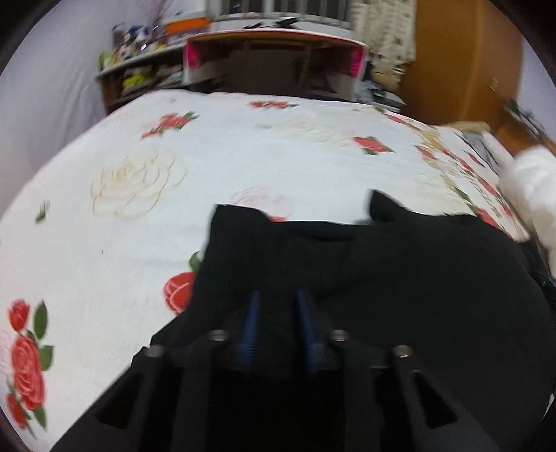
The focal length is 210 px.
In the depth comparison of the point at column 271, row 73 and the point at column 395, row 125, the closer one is the point at column 395, row 125.
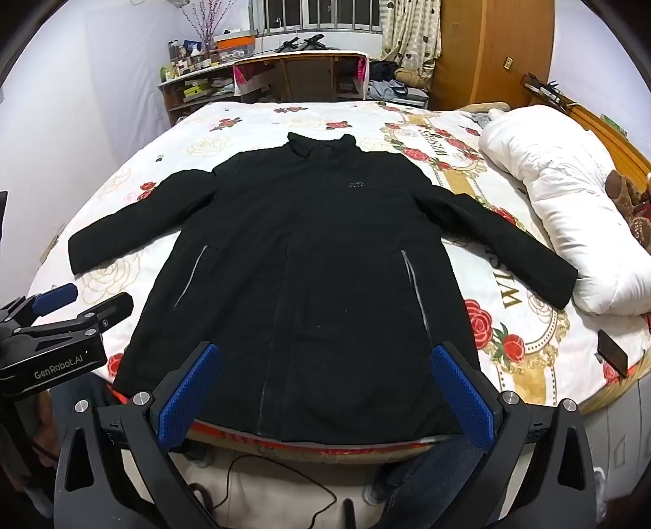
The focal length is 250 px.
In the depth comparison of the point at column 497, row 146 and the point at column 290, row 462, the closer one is the point at column 290, row 462.
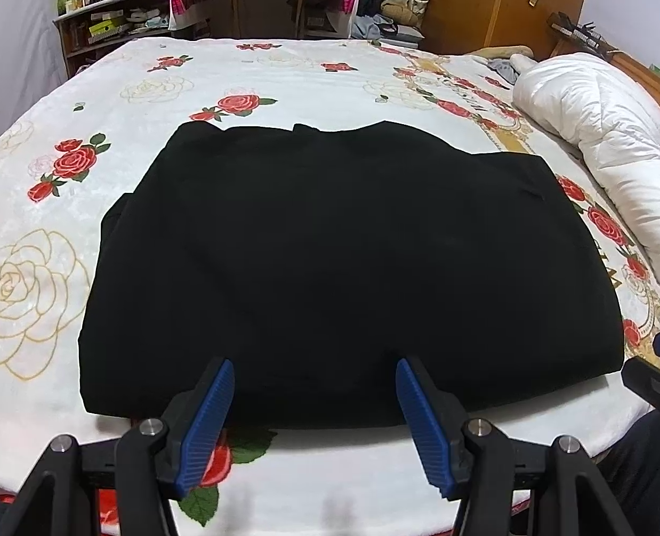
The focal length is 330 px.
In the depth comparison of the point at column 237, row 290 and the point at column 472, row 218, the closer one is the point at column 237, row 290.
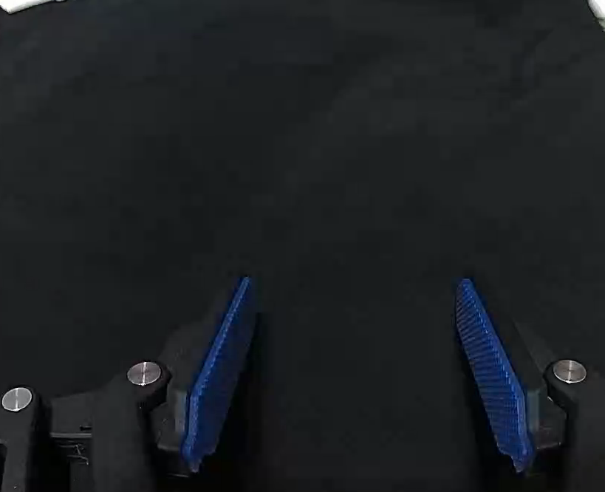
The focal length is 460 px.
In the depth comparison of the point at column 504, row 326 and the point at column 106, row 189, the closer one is the point at column 504, row 326.
